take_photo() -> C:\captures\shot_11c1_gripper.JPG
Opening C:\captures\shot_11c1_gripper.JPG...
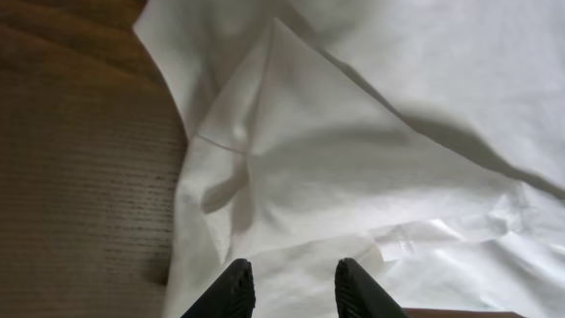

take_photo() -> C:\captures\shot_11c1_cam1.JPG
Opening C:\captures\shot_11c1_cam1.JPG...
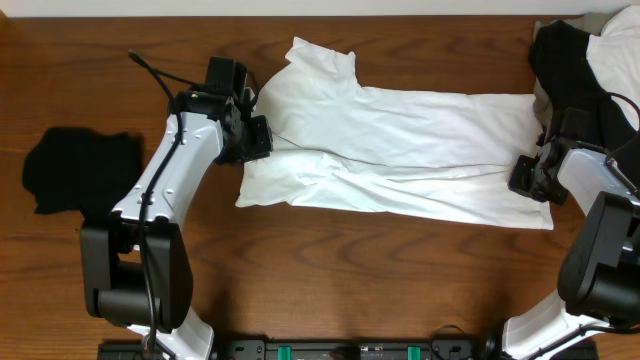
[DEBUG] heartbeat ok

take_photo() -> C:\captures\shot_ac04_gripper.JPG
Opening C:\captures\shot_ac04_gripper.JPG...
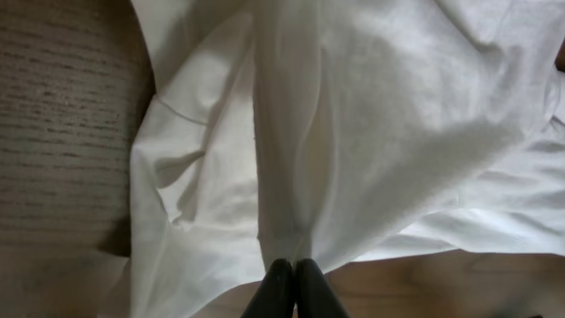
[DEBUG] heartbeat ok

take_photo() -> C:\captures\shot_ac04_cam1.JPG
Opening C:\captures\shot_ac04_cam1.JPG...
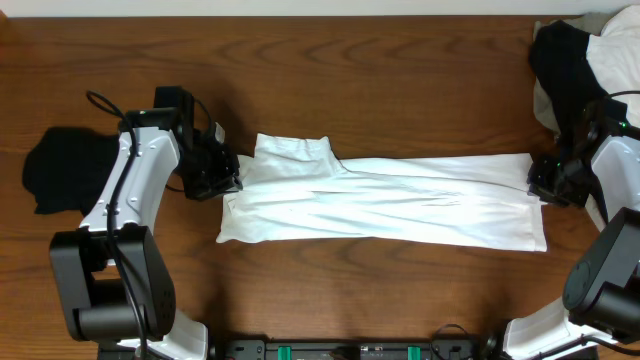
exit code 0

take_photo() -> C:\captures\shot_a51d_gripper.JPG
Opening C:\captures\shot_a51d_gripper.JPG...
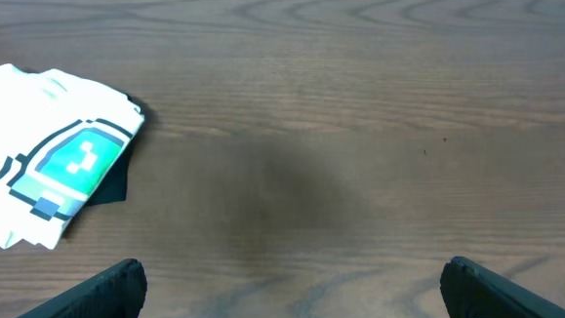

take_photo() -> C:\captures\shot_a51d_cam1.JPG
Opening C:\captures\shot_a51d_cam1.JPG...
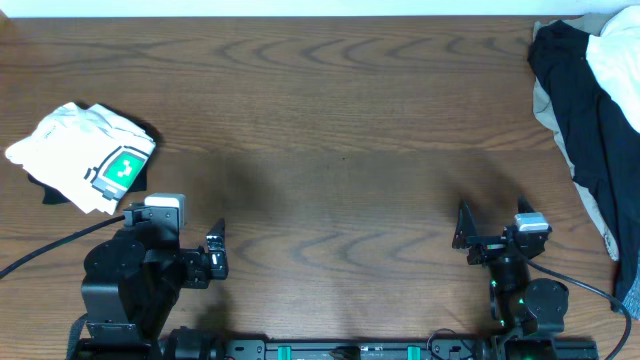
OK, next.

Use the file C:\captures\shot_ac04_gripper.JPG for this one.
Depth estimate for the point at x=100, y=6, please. ~11.6 cm
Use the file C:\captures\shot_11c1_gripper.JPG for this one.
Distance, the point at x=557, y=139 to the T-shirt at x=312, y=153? ~18.4 cm
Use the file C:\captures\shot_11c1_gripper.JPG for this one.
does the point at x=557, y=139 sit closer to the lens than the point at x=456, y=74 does No
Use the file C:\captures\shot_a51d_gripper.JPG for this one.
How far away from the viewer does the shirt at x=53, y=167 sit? ~32.0 cm
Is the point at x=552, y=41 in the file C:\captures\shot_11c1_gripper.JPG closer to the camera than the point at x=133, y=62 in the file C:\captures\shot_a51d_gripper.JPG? Yes
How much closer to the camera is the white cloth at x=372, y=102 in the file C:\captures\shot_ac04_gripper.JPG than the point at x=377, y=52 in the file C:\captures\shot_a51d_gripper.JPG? 32.0 cm
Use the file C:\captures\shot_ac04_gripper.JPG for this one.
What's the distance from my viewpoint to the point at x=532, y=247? ~33.9 cm
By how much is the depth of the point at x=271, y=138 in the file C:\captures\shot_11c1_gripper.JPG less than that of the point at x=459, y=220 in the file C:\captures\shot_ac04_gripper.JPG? 9.7 cm
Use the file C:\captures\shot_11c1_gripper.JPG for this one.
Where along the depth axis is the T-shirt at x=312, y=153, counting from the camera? ~17.7 cm
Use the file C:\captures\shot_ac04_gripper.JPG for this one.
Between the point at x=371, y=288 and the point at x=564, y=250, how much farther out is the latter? ~9.7 cm
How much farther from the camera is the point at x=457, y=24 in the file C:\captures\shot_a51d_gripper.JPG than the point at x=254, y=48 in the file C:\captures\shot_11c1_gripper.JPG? 37.1 cm
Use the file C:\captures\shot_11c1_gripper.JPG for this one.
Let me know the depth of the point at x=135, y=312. ~18.8 cm
